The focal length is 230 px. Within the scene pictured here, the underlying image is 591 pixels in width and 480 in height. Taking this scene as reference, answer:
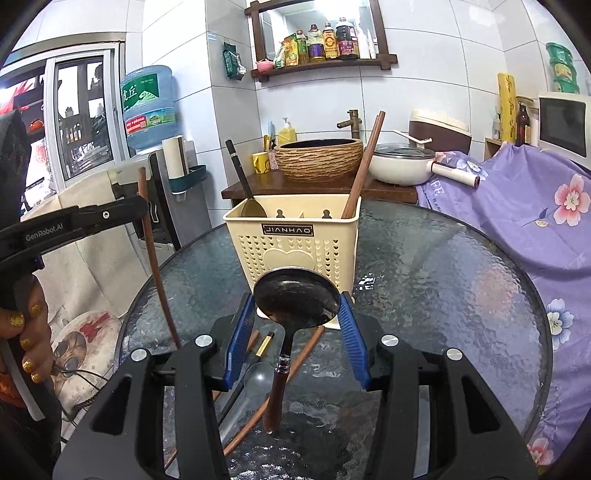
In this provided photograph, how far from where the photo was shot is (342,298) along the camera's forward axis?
0.377 feet

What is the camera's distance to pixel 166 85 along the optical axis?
0.727 meters

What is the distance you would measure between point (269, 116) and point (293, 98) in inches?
7.00

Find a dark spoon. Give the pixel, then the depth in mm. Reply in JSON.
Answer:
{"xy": [296, 299], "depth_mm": 117}

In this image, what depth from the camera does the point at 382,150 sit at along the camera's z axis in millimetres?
729

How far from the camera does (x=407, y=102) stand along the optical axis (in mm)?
898

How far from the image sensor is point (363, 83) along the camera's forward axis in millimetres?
927

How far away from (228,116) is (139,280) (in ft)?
3.251

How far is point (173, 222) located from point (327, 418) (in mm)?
962

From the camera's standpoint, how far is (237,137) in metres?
1.027

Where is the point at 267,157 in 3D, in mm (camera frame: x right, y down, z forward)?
(-147, -429, 1147)

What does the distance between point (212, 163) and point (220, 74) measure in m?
0.440

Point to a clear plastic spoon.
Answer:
[259, 376]

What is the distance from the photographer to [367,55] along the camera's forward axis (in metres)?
0.780

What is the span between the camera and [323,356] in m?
0.244

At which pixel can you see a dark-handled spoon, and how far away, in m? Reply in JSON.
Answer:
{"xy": [240, 173], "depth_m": 0.277}

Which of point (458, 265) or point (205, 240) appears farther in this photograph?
point (205, 240)

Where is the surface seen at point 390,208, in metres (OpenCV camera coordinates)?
(0.271, -0.088, 0.606)

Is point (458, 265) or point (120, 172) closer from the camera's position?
point (458, 265)

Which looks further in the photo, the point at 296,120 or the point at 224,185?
the point at 296,120
